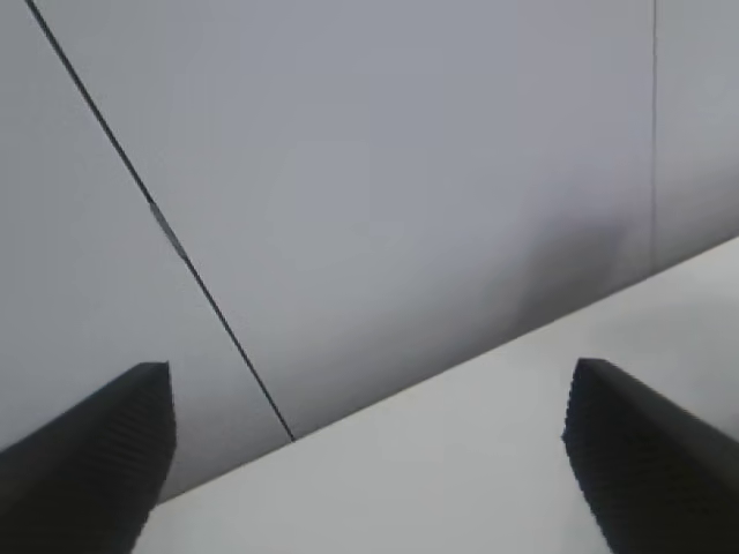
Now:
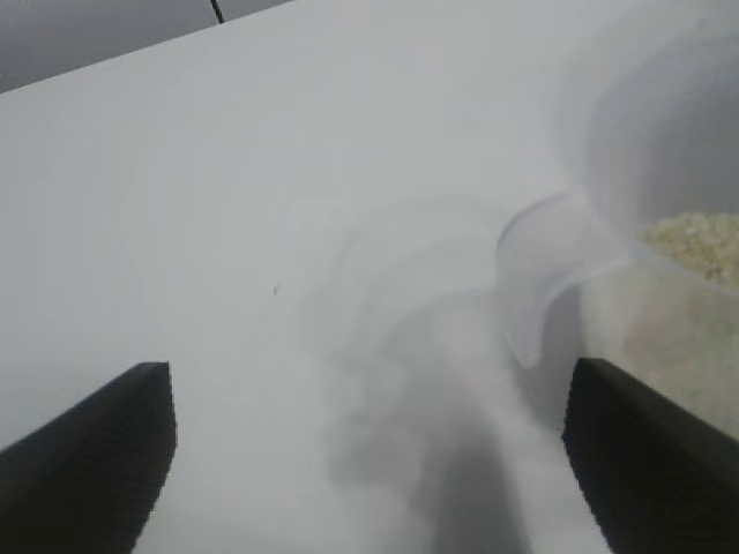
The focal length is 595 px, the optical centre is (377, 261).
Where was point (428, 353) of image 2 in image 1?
out of view
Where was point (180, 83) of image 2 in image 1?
[254, 527]
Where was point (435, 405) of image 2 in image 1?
out of view
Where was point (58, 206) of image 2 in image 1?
out of view
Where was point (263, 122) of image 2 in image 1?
out of view
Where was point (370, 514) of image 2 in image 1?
out of view
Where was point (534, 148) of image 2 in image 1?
out of view
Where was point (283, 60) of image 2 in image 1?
[332, 502]
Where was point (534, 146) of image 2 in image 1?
out of view
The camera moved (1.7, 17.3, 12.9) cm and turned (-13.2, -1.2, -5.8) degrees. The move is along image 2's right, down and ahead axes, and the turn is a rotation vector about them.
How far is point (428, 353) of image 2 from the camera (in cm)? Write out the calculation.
In image 1: out of view, so can't triangulate
Estimated depth ≈ 18.8 cm
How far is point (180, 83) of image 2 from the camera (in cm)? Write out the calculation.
In image 1: (254, 527)
Lens distortion: small
Without the rotation = (254, 527) rotated by (13.2, 1.2, 5.8) degrees = (257, 363)
Shift in y = 363 - 83 = 280 px
Pixels from centre = 363 - 261 = 102 px
Depth = (focal length * move down - pixels from centre * move ahead) / shift = (595 * 17.3 - 102 * 12.9) / 280 = (10293.5 - 1315.8) / 280 = 8977.7 / 280 = 32.1 cm
